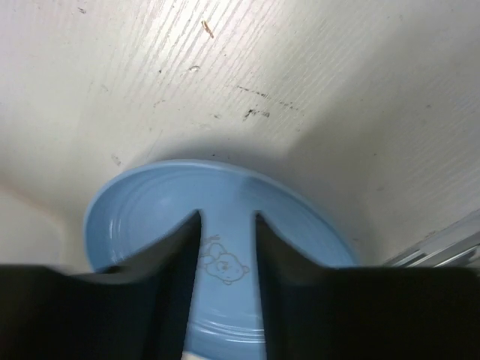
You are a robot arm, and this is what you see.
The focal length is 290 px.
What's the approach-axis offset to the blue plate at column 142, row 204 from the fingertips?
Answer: About 0.036 meters.
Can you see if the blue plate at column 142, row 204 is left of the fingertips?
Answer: yes
